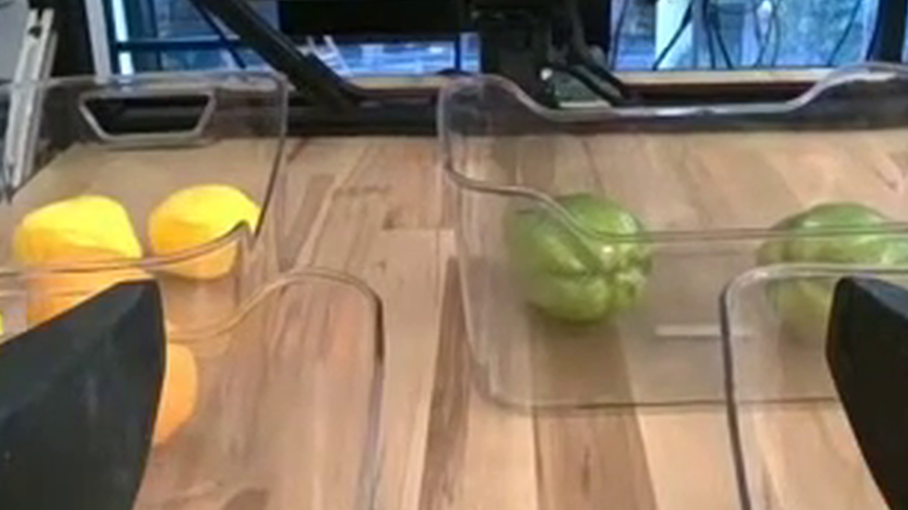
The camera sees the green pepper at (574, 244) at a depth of 449 millimeters.
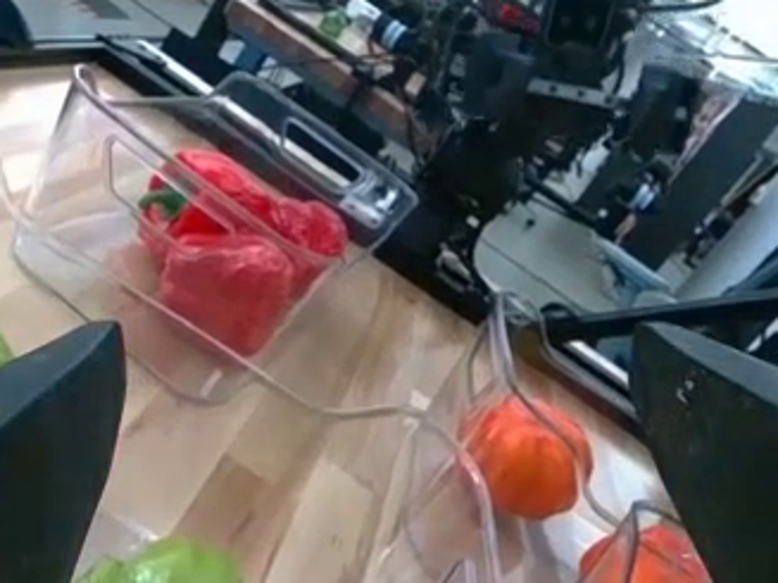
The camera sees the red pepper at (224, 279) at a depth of 419 millimeters.
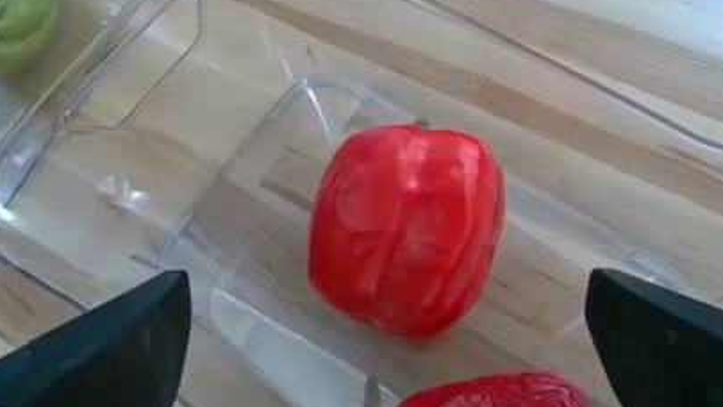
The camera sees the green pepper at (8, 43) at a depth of 304 millimeters.
